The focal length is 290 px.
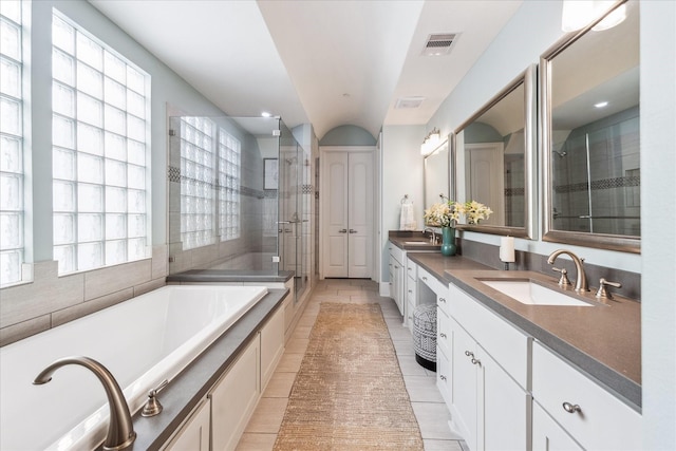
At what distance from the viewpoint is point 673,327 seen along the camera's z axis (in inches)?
17.1

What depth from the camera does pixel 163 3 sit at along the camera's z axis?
1741mm

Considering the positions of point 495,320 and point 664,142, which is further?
point 495,320

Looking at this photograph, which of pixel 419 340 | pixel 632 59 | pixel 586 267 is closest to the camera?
pixel 632 59

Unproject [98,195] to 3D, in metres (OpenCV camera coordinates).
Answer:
(-1.59, -0.20, 1.92)

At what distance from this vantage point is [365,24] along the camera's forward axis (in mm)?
2484

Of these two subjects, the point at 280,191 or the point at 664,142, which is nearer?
the point at 664,142

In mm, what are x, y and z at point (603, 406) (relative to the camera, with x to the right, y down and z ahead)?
(568, 386, 619)

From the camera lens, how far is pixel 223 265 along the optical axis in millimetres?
2740

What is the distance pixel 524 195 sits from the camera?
5.62ft

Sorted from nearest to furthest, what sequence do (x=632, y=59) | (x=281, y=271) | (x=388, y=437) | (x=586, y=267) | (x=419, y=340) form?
(x=632, y=59), (x=586, y=267), (x=388, y=437), (x=419, y=340), (x=281, y=271)

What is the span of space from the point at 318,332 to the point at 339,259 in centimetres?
252

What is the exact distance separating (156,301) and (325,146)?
3.94 metres

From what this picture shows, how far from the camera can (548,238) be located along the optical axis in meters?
1.51

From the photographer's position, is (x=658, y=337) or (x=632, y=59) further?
(x=632, y=59)

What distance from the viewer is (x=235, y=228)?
2.92m

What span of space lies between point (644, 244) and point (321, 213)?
4.77 m

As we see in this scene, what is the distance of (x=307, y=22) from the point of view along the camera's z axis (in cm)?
238

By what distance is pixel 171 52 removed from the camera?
2244 millimetres

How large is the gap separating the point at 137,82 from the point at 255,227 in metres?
1.51

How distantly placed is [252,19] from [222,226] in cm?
178

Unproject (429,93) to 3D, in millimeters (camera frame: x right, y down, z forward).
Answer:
(948, -1370, 3004)

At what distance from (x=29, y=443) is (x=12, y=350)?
0.39 metres
